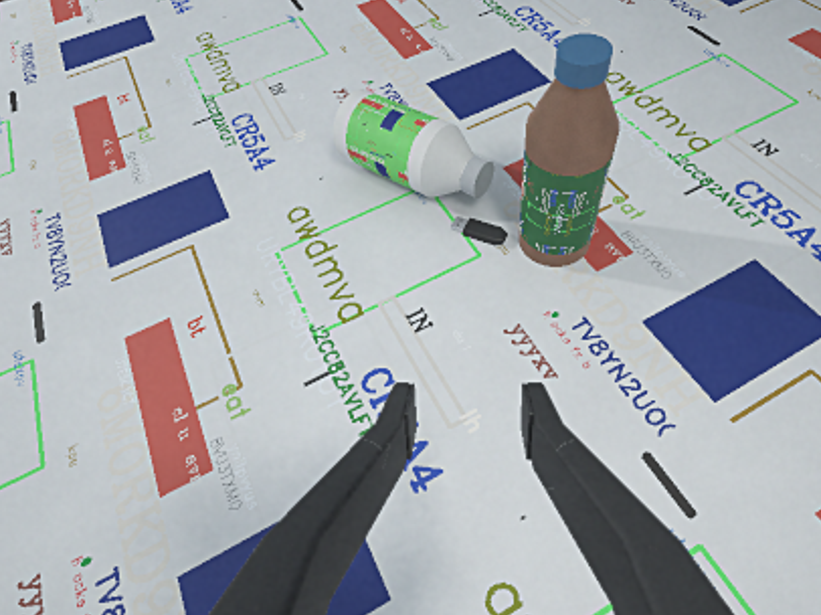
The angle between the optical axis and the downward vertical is 35°.
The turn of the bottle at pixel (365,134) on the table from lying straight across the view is 38°.
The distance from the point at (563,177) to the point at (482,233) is 4.0 inches.
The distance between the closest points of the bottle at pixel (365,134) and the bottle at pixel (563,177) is 1.5 inches.
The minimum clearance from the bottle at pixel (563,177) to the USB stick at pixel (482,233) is 0.4 inches.
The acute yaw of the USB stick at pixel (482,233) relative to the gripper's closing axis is 25°.
